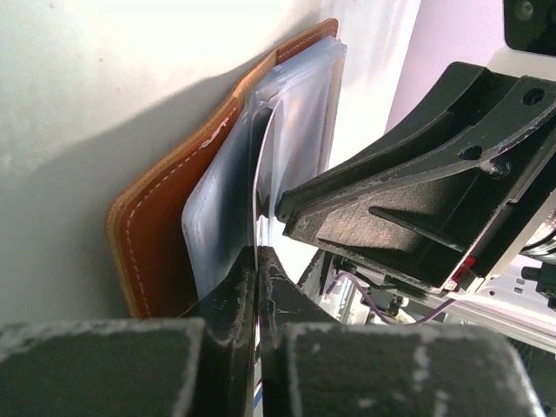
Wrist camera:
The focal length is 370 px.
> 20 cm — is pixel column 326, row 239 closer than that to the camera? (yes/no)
Yes.
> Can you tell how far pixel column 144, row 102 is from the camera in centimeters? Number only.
8.7
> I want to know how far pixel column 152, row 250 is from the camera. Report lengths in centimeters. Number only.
9.4
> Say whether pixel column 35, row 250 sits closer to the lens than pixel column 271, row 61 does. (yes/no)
Yes.
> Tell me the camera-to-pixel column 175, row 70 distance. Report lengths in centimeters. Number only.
9.4
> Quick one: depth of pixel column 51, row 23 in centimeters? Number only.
6.0
